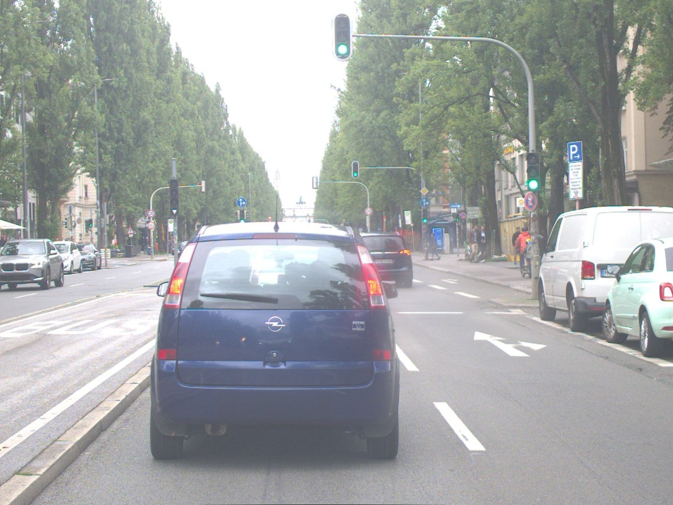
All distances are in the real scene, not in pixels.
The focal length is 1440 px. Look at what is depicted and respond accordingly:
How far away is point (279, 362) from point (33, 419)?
302 cm

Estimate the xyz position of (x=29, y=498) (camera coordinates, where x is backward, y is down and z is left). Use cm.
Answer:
(-783, 133, 167)

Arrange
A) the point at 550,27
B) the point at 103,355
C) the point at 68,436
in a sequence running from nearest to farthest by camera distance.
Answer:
the point at 68,436 < the point at 103,355 < the point at 550,27

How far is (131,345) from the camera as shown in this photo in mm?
18345

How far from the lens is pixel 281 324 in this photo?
8.99 meters

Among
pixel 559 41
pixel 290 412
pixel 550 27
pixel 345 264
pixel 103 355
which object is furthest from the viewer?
pixel 559 41

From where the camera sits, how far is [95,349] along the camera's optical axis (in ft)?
58.5

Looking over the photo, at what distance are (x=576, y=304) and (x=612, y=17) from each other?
22048 millimetres

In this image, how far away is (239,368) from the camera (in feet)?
29.5

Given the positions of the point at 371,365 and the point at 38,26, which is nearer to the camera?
the point at 371,365

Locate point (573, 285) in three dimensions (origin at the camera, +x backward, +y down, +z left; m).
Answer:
(-23.42, 0.53, -3.85)

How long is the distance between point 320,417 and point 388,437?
506mm

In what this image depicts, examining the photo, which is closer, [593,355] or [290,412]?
[290,412]

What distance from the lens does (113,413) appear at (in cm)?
1149

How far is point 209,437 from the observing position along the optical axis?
30.6 feet

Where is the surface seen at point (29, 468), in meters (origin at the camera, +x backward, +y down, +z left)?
(-8.95, 1.33, 1.91)

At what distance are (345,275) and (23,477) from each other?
257 centimetres

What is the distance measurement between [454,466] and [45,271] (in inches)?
1485

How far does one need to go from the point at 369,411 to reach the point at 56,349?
30.7 feet

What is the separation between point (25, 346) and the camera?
18051 mm

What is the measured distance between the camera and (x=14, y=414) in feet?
37.6

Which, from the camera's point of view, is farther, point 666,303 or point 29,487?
point 666,303

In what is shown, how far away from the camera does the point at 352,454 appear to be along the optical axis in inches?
371
